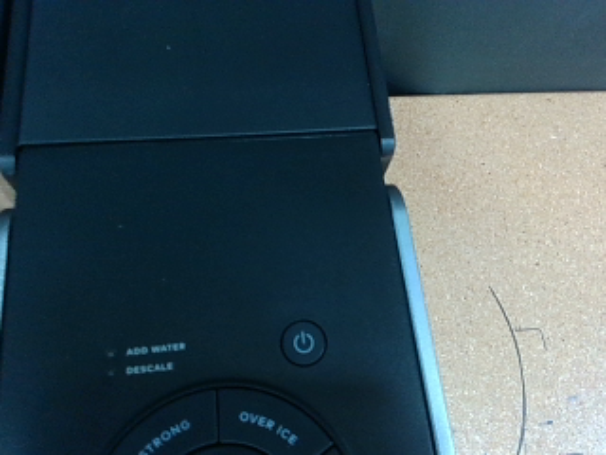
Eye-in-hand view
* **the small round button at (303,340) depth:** 15.6 cm.
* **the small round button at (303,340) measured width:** 1.1 cm.
